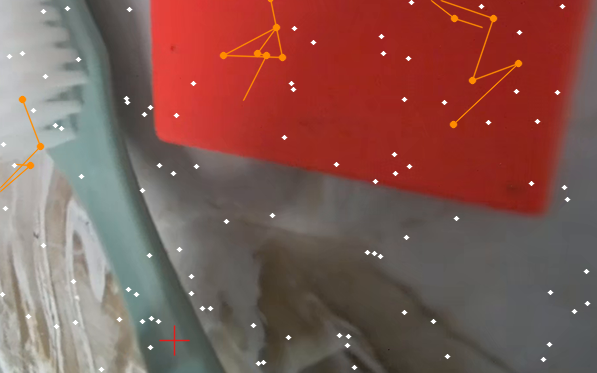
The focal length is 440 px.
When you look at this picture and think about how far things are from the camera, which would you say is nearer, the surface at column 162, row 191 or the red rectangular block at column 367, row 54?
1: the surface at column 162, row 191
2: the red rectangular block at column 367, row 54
2
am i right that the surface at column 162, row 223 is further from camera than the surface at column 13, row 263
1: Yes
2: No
2
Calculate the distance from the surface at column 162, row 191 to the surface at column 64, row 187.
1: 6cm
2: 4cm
2
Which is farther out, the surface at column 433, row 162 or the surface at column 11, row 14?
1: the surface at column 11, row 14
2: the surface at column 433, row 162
1
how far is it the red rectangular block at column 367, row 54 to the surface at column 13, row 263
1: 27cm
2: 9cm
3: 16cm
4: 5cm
3
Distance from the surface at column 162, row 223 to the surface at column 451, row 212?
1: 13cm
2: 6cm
2
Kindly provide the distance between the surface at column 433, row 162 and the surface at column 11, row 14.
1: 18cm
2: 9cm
2
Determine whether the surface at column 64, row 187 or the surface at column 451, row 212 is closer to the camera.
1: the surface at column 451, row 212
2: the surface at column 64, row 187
1
